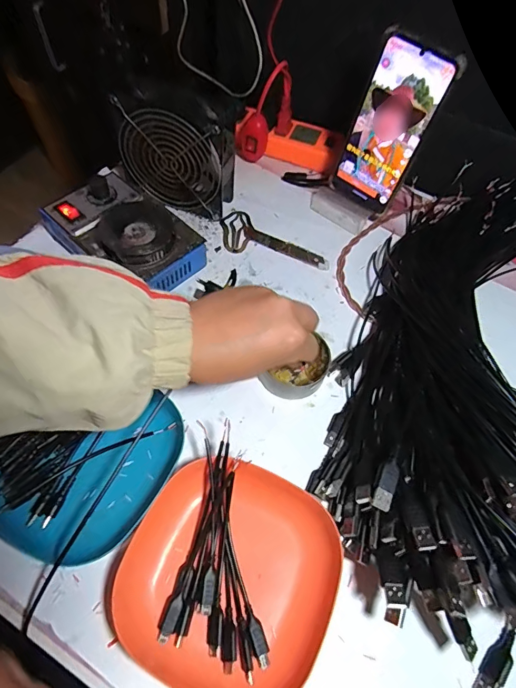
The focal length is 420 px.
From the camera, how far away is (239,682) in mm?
267

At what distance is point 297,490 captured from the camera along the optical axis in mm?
317

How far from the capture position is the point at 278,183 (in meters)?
0.535

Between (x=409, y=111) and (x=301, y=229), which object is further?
(x=301, y=229)

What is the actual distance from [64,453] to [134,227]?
8.40 inches

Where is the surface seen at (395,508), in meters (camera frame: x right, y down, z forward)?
(0.096, 0.115, 0.295)

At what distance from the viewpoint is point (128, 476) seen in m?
0.335

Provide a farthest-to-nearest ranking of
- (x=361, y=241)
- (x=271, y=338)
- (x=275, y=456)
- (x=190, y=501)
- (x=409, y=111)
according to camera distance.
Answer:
(x=361, y=241) > (x=409, y=111) > (x=275, y=456) > (x=190, y=501) > (x=271, y=338)

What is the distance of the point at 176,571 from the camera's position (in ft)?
0.993

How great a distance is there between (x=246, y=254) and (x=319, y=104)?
0.731 ft

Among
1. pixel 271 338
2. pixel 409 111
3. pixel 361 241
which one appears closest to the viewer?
pixel 271 338

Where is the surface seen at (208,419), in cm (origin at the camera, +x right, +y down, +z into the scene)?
(-4.4, 6.6, 37.0)

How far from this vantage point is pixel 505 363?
423 mm

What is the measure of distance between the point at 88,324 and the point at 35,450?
0.151 m

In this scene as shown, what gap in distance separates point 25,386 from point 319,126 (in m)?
0.491

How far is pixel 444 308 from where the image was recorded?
1.251 feet

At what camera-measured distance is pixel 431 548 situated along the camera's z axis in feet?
0.888

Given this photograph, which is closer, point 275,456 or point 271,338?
point 271,338

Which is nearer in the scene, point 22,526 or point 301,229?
point 22,526

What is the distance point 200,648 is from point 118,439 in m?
0.160

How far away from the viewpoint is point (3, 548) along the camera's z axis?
299 mm

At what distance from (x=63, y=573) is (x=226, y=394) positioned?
0.587ft

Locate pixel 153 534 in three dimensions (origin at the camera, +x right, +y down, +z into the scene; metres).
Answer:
(-0.074, 0.135, 0.299)
